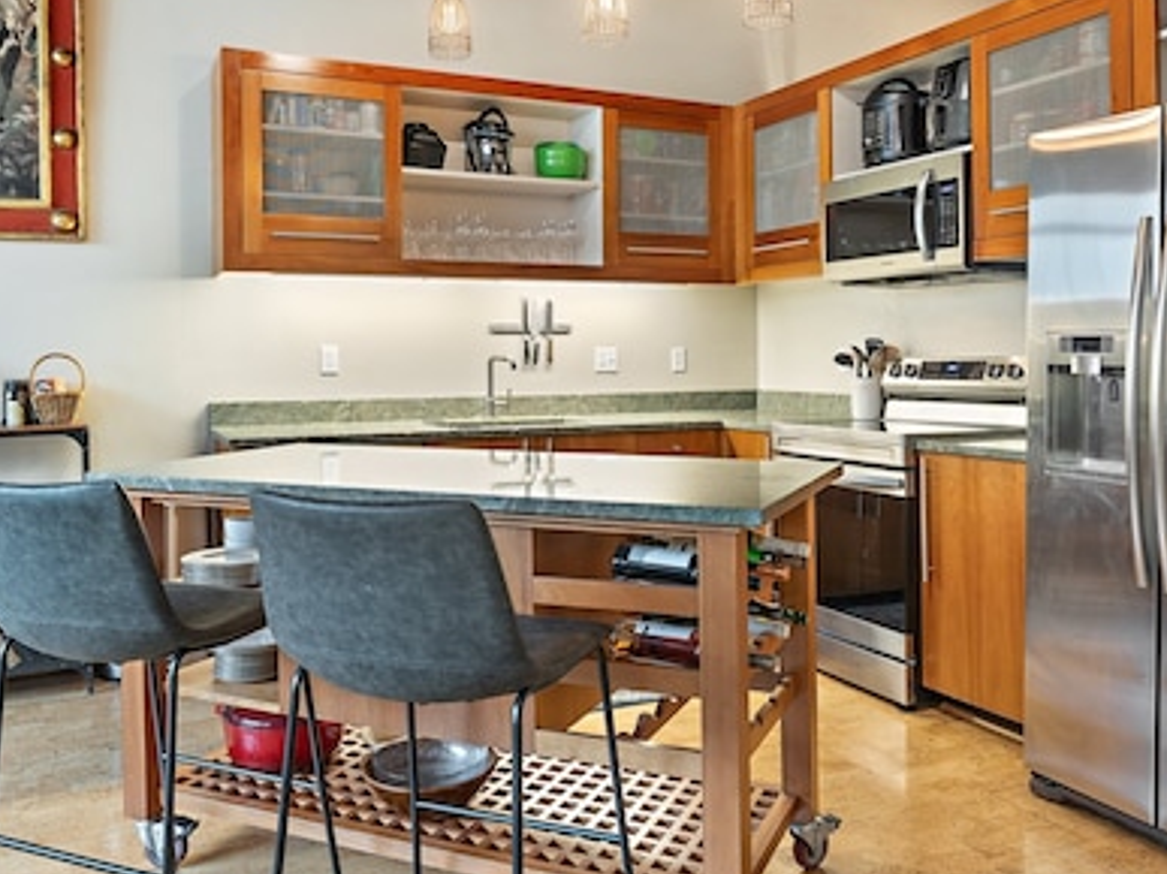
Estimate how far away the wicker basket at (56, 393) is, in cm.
380.3
